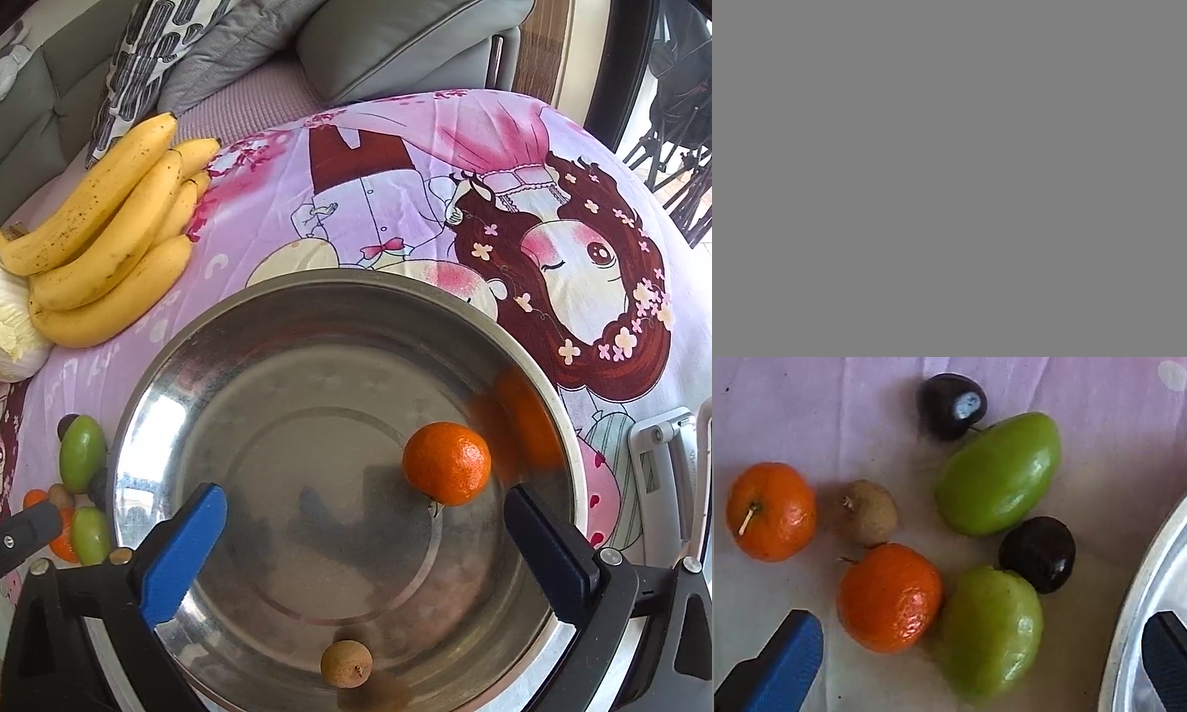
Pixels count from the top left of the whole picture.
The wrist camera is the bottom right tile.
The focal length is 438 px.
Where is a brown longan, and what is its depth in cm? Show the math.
Position in the image: (867, 512)
Opposite edges: (849, 518), (895, 505)
Span in pixels = sqrt((895 - 849)^2 + (518 - 505)^2) = 48 px
True span ≈ 1.8 cm
Depth = focal length * true span / span in pixels = 438 * 1.8 / 48 = 16.4 cm
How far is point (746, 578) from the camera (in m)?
0.160
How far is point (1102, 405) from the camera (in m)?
0.194
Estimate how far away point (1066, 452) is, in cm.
18.8
